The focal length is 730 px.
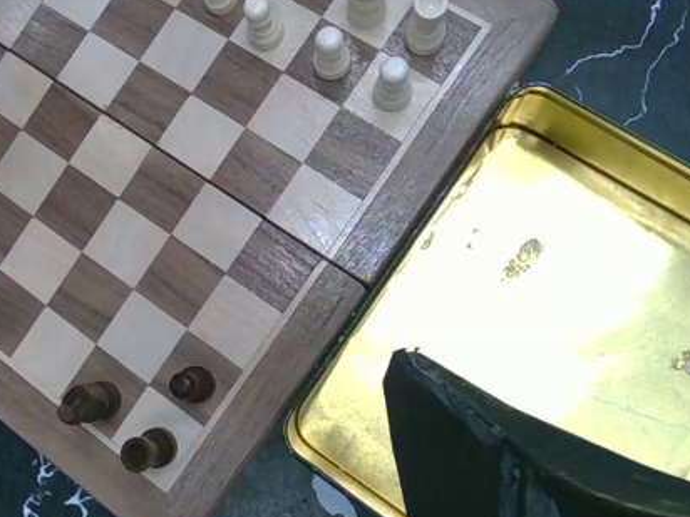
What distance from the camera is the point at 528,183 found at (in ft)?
1.097

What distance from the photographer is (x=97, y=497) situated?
300 mm

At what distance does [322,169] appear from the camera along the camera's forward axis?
12.44 inches

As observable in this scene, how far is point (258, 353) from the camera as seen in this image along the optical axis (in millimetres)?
306

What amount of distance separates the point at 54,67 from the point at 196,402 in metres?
0.172

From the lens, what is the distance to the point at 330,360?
1.062ft

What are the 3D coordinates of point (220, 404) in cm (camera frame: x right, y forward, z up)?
(-5.3, 30.3, -6.2)

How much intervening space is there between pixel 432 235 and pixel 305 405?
0.094m

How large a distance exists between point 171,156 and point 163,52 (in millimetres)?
49

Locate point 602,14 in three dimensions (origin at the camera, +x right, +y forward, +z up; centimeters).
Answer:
(11.1, 34.7, 10.8)

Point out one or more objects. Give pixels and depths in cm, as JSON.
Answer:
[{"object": "gold tray", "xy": [680, 308], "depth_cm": 32.4}]

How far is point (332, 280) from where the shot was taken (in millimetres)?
309

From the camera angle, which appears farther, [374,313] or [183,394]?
[374,313]

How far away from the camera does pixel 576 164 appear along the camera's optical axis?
13.18 inches

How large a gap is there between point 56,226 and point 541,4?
0.757 feet

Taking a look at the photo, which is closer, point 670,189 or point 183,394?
point 183,394

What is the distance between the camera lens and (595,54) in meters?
0.345

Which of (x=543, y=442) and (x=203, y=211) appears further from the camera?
(x=203, y=211)
